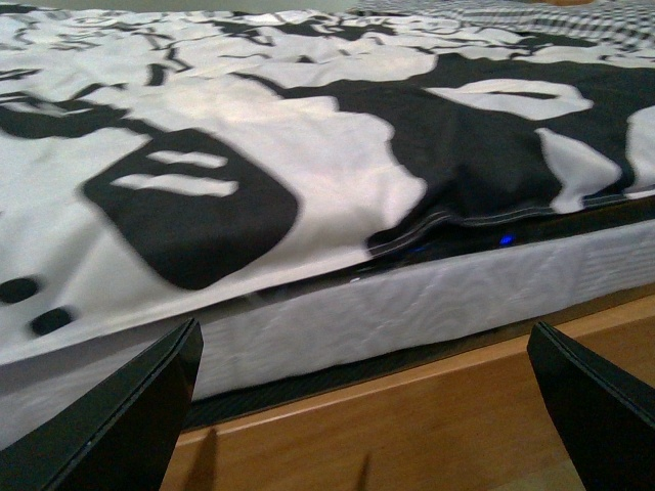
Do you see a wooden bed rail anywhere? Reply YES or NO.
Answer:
YES
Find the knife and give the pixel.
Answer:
no knife visible
